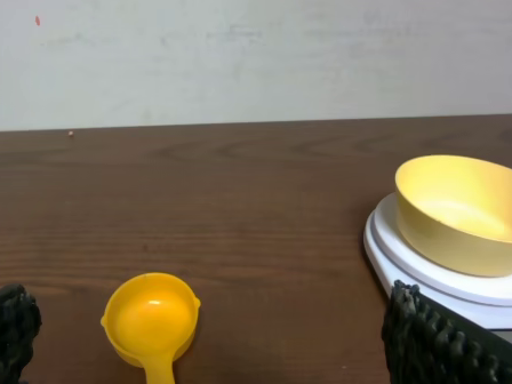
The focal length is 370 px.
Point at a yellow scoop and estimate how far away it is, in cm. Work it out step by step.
Pixel: (151, 311)
Opposite edges: (107, 306), (190, 343)
Span in pixels = sqrt((190 - 107)^2 + (343 - 306)^2) = 91 px
Real span: about 6.4 cm
Depth = focal length * real span / span in pixels = 370 * 6.4 / 91 = 26.0 cm
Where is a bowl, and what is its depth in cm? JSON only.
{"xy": [481, 217], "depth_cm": 32.3}
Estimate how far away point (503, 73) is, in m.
0.598
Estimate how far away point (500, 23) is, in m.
0.558
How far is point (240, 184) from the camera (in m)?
0.452
